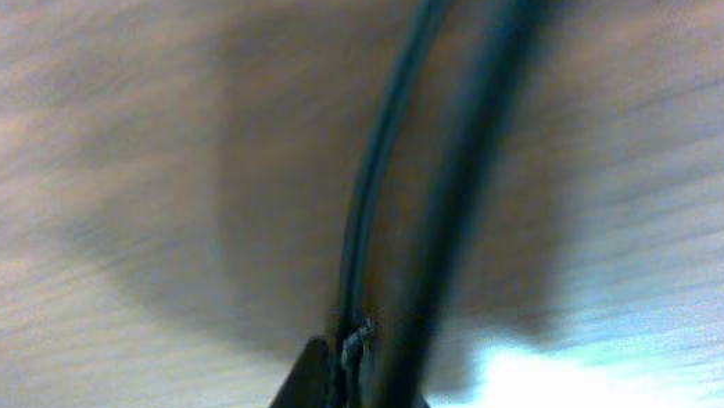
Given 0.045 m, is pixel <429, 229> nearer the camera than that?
no
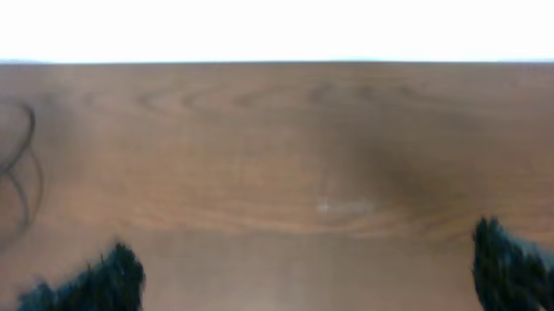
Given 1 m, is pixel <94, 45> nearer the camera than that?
yes
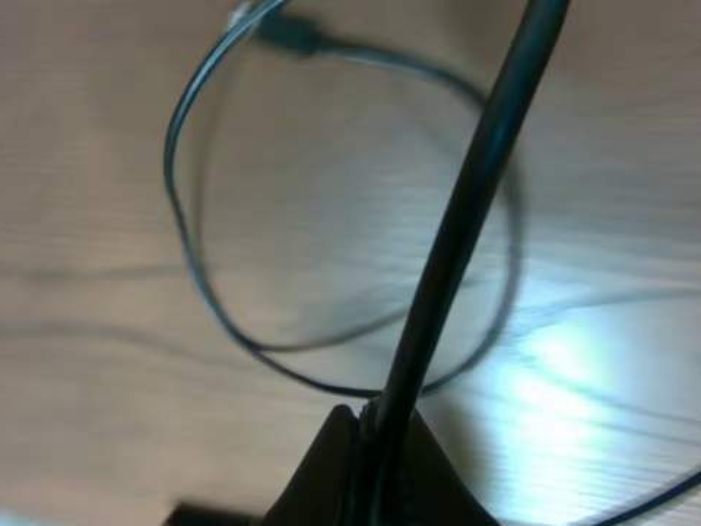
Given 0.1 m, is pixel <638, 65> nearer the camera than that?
no
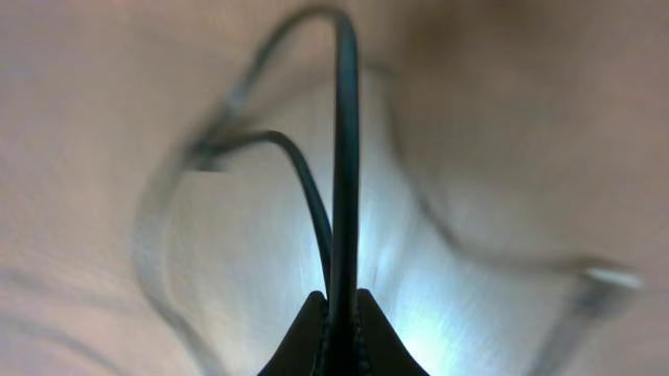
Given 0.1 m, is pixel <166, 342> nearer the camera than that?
no
